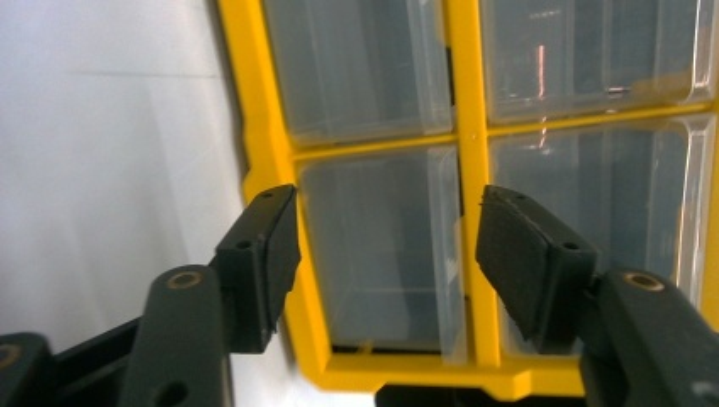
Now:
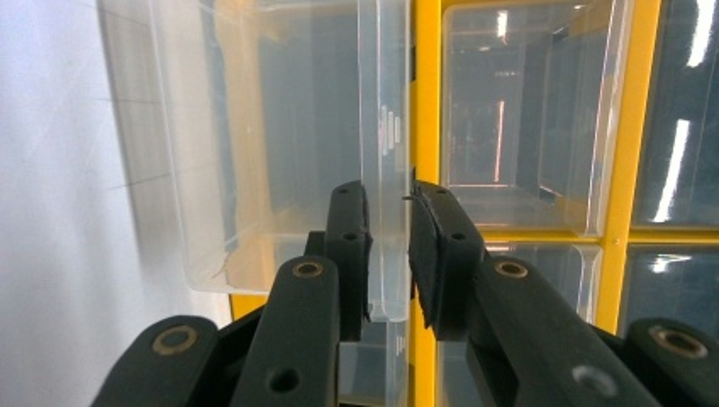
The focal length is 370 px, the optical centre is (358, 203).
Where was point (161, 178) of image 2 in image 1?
[145, 74]
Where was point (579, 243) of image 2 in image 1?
[680, 113]
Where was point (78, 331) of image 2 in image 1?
[46, 234]
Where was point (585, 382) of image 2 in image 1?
on the gripper
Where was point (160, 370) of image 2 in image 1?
on the gripper
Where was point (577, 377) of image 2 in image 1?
on the gripper
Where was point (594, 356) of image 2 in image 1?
on the gripper
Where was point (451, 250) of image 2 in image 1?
on the gripper
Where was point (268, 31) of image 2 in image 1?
out of view
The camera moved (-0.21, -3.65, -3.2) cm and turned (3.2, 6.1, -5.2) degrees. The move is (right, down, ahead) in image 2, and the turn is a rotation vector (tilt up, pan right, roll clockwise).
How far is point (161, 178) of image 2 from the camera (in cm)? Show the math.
In image 1: (145, 74)
Lens distortion: small
Without the rotation = (145, 74) rotated by (-3.2, -6.1, 5.2) degrees = (107, 67)
Parallax in y = 67 - 178 = -111 px
Pixels from centre = 67 - 203 = -136 px
Depth = (focal length * move down - pixels from centre * move ahead) / parallax = (370 * (-3.65) - (-136) * (-3.2)) / (-111) = (-1350.5 - 435.2) / (-111) = -1785.7 / (-111) = 16.1 cm
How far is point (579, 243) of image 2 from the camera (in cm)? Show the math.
In image 1: (680, 113)
Lens distortion: small
Without the rotation = (680, 113) rotated by (-3.2, -6.1, 5.2) degrees = (619, 166)
Parallax in y = 166 - 243 = -77 px
Pixels from centre = 166 - 203 = -37 px
Depth = (focal length * move down - pixels from centre * move ahead) / parallax = (370 * (-3.65) - (-37) * (-3.2)) / (-77) = (-1350.5 - 118.4) / (-77) = -1468.9 / (-77) = 19.1 cm
